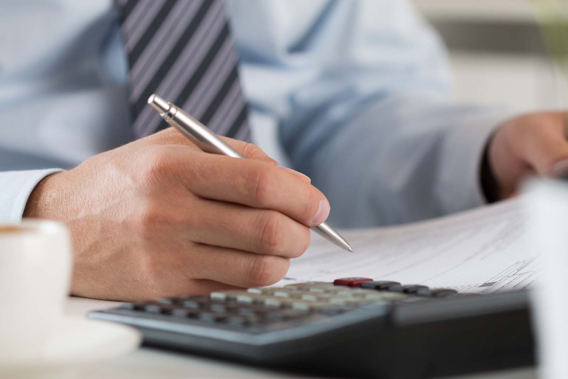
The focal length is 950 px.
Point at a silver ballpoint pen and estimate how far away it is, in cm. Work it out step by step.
Pixel: (221, 148)
Opposite edges: (149, 97), (352, 250)
Size in pixels = √((352 − 149)² + (250 − 97)²) = 254 px
Physical size ≈ 12.8 cm
Depth = focal length × physical size ÷ size in pixels = 950 × 12.8 ÷ 254 = 47.9 cm
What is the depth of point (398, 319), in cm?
34.8
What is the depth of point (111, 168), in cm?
50.0
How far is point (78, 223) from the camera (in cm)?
51.4
